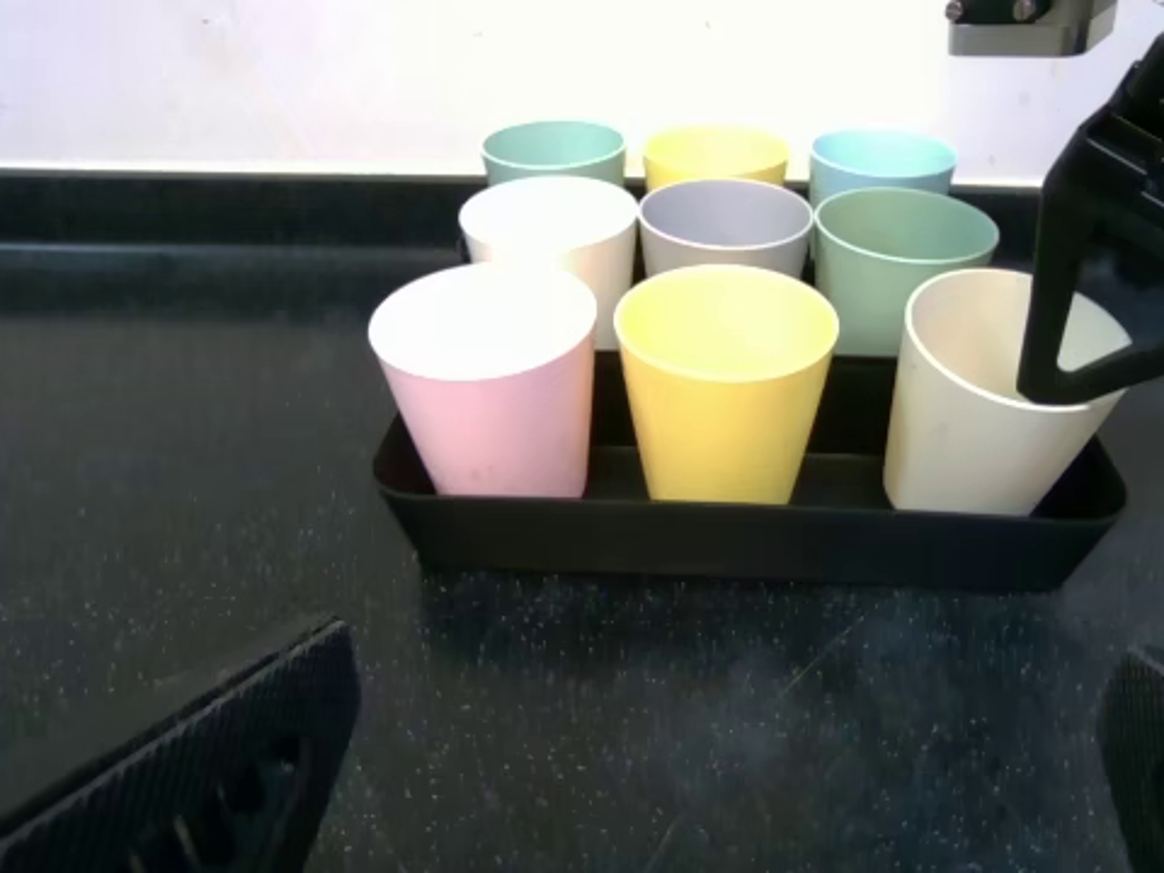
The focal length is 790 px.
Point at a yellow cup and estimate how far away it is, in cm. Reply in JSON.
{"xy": [723, 326], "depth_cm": 30.1}
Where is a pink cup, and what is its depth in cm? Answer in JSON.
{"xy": [481, 328], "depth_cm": 28.1}
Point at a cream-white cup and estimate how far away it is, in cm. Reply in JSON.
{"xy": [983, 447], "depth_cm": 25.1}
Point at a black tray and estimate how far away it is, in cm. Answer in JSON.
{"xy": [832, 537], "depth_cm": 26.5}
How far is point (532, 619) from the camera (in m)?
0.272
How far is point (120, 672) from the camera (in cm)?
25.3
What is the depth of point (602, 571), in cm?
28.5
